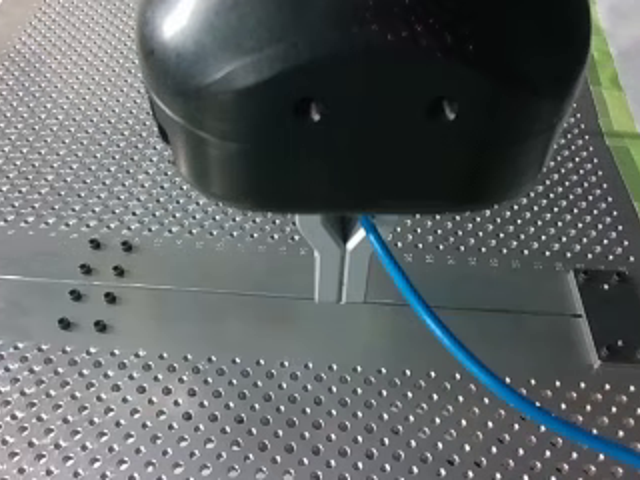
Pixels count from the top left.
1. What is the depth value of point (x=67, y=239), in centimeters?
57.1 cm
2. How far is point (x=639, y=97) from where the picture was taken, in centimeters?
77.6 cm
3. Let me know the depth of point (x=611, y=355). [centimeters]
51.0 cm
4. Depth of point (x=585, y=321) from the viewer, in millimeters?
536 mm
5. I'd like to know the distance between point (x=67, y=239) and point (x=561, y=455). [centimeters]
46.4 cm
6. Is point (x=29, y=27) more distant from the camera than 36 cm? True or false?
true
